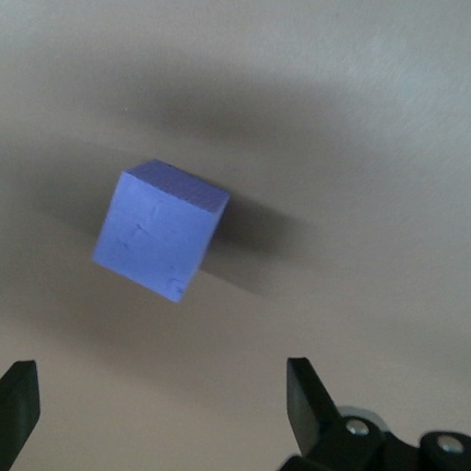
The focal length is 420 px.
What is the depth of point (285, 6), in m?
0.254
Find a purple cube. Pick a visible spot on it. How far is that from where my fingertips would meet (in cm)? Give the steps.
Where the fingertips would meet: pixel (163, 364), depth ≈ 16.4 cm
Purple cube: pixel (163, 214), depth ≈ 24.6 cm
Forward = object depth - fingertip depth = 24.6 - 16.4 = 8.2 cm
Right of the fingertips ≈ -0.6 cm
Down from the fingertips ≈ -5.7 cm
Straight-line distance = sqrt(forward^2 + right^2 + down^2) = sqrt(8.2^2 + (-0.6)^2 + (-5.7)^2) = 10.0 cm
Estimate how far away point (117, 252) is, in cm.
26.0
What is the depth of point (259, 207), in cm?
29.0
